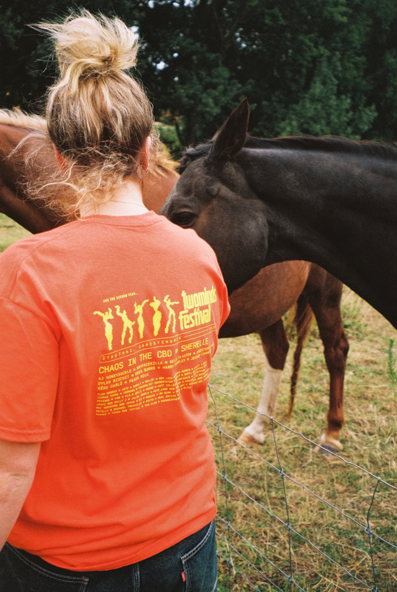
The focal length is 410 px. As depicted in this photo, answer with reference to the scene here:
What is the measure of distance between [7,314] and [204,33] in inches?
663

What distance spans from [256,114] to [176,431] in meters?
16.2

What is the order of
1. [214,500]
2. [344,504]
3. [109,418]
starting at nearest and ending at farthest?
[109,418], [214,500], [344,504]

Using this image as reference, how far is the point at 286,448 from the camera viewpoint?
11.2ft

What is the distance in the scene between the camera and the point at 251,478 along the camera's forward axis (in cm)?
308

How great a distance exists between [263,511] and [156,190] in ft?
7.63

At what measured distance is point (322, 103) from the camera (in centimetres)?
1381

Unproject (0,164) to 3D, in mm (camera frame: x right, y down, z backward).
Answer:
(-1308, -874, -2697)

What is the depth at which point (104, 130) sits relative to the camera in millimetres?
841

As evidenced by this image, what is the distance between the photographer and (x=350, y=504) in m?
2.85

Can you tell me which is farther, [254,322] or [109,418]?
[254,322]

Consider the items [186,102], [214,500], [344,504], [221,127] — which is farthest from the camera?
[186,102]

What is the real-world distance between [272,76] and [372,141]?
15790mm

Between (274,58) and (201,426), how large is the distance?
17.0 meters

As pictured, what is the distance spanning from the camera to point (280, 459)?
10.7 feet

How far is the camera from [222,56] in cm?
1458

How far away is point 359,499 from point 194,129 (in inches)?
524

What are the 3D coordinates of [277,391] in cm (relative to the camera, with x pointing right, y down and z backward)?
(71, 86, -365)

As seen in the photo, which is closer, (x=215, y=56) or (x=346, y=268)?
(x=346, y=268)

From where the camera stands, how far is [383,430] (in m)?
3.68

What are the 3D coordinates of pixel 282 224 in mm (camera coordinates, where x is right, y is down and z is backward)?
(399, -342, -1939)

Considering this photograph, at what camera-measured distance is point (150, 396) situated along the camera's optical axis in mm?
884

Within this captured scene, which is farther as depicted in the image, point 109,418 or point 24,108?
point 24,108
